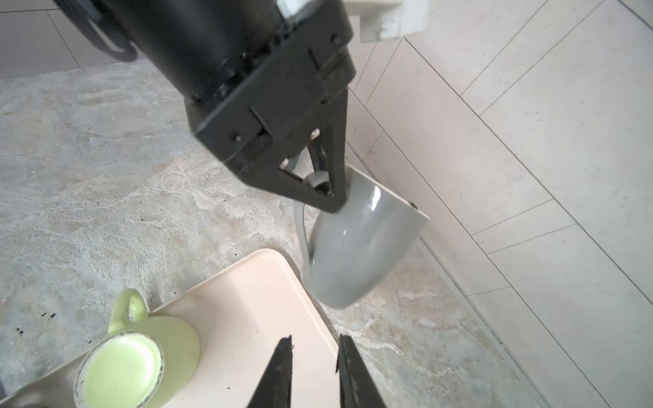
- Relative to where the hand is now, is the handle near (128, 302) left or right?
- left
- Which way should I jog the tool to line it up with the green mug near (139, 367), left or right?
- left
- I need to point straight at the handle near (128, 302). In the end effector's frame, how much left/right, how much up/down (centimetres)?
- 18.0 centimetres left and 8.0 centimetres down
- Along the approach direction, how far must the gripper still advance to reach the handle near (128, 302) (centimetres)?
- 10.6 centimetres
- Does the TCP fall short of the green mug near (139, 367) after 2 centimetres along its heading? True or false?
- true
